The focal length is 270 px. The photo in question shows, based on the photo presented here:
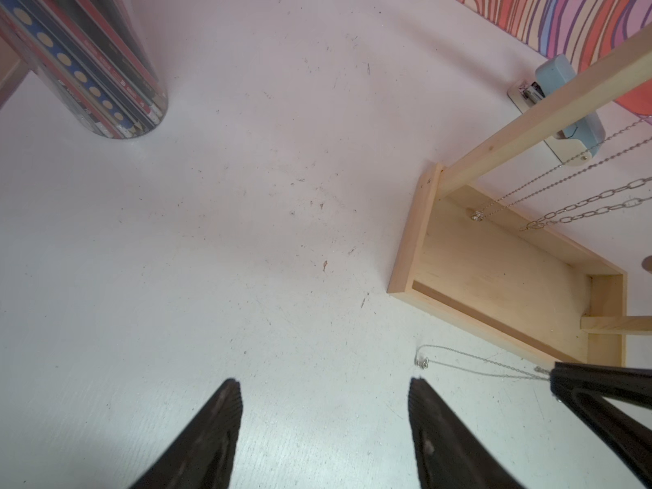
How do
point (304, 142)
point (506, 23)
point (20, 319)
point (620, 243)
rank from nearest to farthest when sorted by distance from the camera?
point (20, 319), point (304, 142), point (620, 243), point (506, 23)

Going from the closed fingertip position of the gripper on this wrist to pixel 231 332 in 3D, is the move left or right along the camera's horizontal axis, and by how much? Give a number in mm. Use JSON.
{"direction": "left", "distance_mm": 87}

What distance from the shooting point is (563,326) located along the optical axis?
36.7 cm

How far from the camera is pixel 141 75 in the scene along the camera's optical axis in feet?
0.725

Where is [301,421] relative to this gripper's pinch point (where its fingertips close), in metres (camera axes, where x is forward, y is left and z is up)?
(0.161, 0.022, -0.106)

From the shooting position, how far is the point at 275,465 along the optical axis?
24.5cm

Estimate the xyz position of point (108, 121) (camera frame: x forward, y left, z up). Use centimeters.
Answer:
(23.2, 18.8, 9.9)

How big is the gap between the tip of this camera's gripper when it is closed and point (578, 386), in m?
0.171

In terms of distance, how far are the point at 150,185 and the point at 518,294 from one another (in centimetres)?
44.4

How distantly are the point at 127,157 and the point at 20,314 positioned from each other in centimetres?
14.8

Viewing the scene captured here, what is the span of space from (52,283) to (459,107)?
50.5cm

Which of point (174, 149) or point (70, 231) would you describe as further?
point (174, 149)

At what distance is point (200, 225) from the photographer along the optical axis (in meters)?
0.267

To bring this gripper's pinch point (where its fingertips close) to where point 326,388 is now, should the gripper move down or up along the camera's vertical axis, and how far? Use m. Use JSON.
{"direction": "down", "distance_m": 0.083}

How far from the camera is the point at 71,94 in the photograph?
20.2 cm

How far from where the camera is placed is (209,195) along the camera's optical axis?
0.900 feet

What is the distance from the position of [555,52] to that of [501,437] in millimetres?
611

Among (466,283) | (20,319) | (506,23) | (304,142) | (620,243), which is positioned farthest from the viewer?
(506,23)

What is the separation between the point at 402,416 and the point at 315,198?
234mm

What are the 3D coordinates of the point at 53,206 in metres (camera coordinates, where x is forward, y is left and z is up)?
(0.236, 0.240, 0.031)

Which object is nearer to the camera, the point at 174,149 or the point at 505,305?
the point at 174,149

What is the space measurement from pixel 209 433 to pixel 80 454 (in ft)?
0.774

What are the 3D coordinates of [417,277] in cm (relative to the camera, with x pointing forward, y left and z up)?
(32.0, -10.6, -3.6)

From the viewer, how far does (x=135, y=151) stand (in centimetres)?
26.3

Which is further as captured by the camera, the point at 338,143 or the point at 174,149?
the point at 338,143

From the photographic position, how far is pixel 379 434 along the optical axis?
0.275 meters

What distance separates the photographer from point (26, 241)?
0.742 feet
